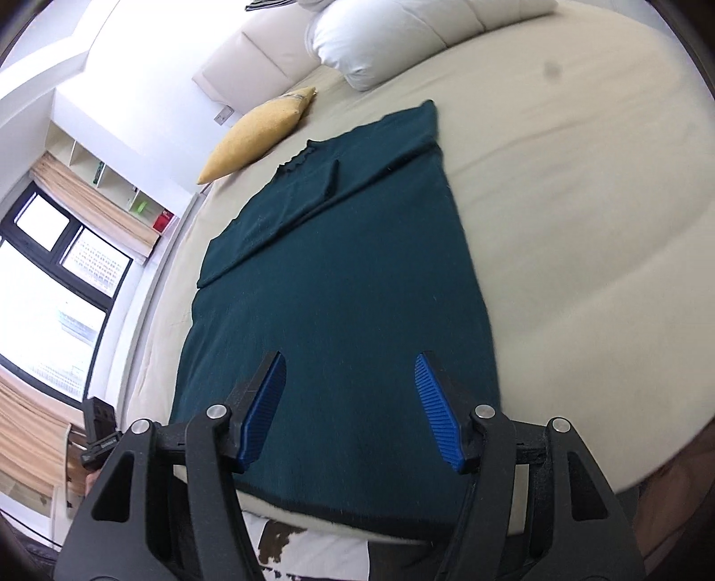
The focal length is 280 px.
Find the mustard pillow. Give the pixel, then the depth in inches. (259, 133), 30in
